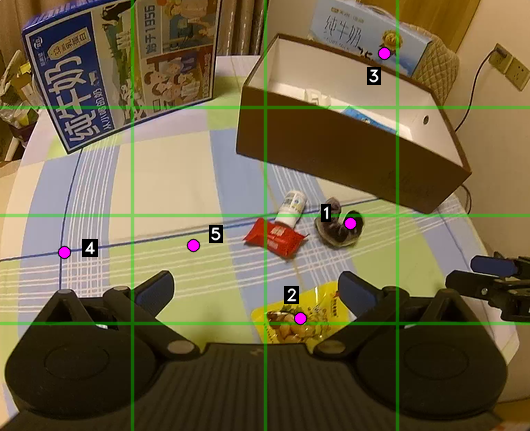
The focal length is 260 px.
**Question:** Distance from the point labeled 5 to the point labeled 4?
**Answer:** About 0.170 m.

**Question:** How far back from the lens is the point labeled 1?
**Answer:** 0.299 m, roughly.

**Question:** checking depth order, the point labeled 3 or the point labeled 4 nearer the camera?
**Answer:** The point labeled 4.

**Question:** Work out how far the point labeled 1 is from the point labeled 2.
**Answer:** ~0.126 m

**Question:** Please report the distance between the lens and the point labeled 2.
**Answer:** The point labeled 2 sits about 0.252 m away.

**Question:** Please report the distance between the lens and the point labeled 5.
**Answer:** Around 0.288 m.

